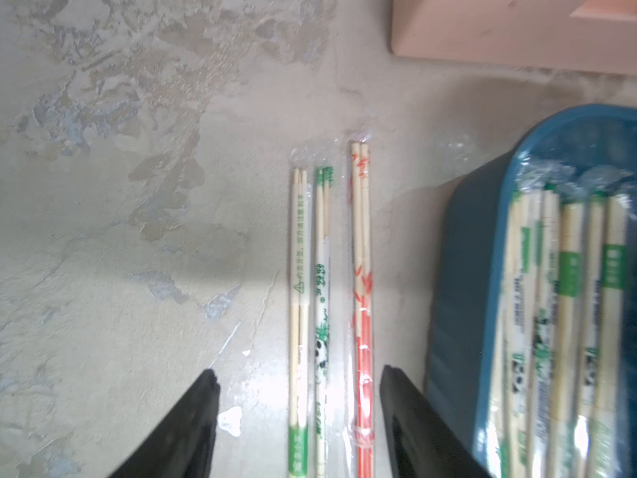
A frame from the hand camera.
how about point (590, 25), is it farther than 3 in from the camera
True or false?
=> true
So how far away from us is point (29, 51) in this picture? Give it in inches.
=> 6.1 in
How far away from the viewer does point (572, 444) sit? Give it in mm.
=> 179 mm
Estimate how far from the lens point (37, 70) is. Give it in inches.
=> 6.2 in
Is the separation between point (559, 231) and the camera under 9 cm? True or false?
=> false
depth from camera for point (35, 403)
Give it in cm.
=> 16.1 cm
